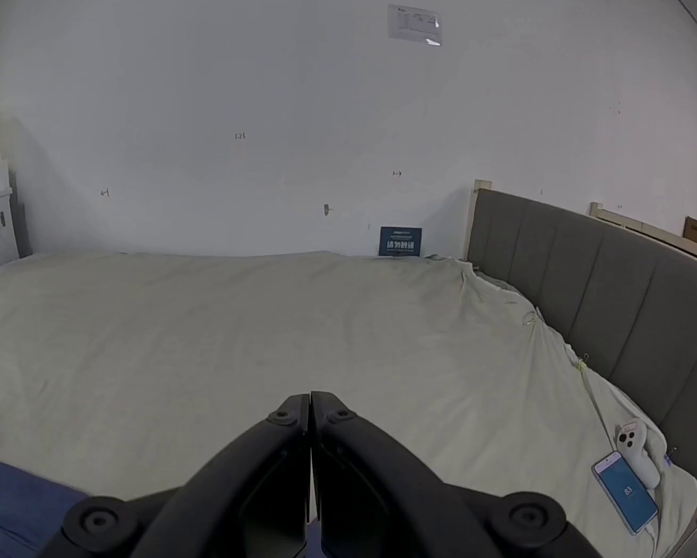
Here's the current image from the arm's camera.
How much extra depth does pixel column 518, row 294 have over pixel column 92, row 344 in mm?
277 mm

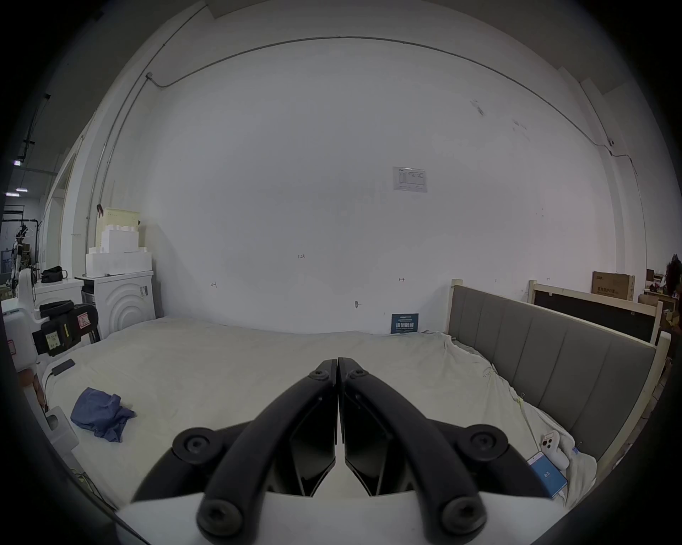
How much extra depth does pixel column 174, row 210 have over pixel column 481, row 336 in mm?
457 mm

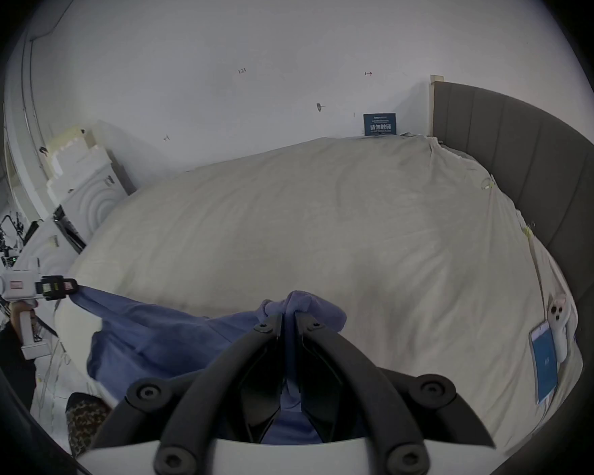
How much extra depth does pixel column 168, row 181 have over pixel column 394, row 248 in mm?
643 mm

